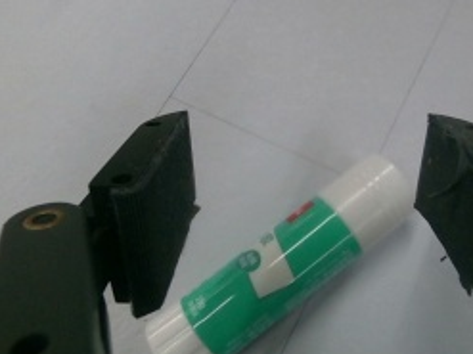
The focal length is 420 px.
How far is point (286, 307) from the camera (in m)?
0.132
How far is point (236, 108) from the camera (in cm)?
17.8
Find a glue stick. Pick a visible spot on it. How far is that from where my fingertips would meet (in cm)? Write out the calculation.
Where the fingertips would meet: pixel (297, 165), depth: about 10.8 cm
Glue stick: pixel (203, 328), depth: about 12.6 cm
Forward = object depth - fingertip depth = 12.6 - 10.8 = 1.8 cm
Right of the fingertips: about -2.8 cm
Down from the fingertips: about 4.8 cm
Straight-line distance = sqrt(forward^2 + right^2 + down^2) = sqrt(1.8^2 + (-2.8)^2 + 4.8^2) = 5.8 cm
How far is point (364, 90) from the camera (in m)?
0.174
